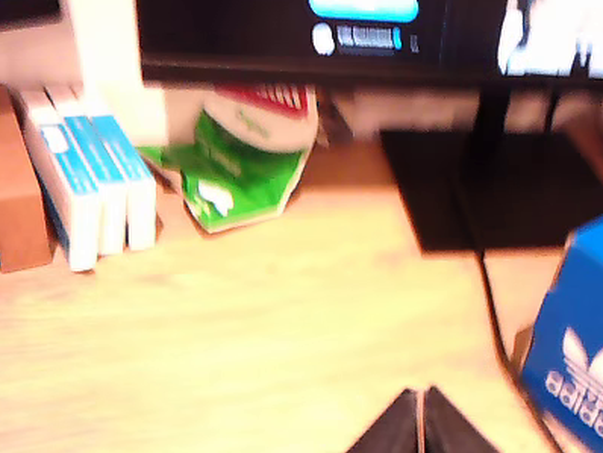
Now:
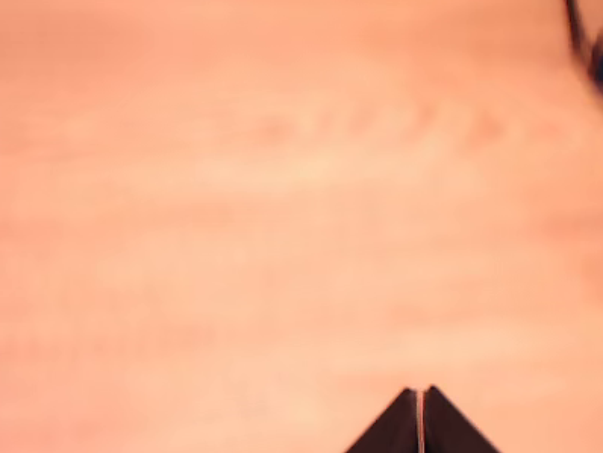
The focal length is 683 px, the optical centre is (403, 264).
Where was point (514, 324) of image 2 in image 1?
out of view
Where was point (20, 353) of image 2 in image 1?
out of view
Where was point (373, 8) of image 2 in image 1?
[330, 333]
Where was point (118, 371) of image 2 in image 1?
out of view
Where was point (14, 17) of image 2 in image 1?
[26, 403]
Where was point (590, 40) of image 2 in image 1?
[510, 339]
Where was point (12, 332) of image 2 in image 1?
out of view
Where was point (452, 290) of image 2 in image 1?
out of view
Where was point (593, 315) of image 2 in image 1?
out of view
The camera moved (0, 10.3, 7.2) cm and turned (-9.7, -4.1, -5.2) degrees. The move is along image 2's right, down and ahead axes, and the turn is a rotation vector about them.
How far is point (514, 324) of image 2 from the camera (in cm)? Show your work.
Match in image 1: out of view, so can't triangulate
Depth ≈ 23.0 cm
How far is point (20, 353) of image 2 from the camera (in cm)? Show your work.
Match in image 1: out of view, so can't triangulate
Depth ≈ 19.7 cm
